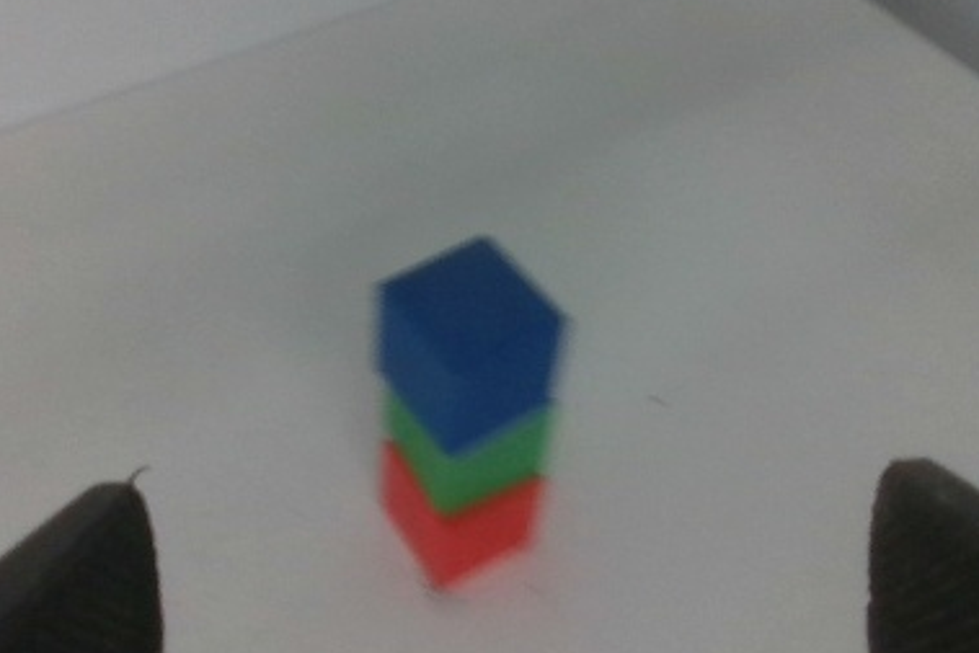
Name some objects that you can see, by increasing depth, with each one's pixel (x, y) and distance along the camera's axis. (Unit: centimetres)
1. blue cube: [463, 336], 39.9 cm
2. green cube: [453, 483], 43.8 cm
3. red cube: [448, 548], 46.8 cm

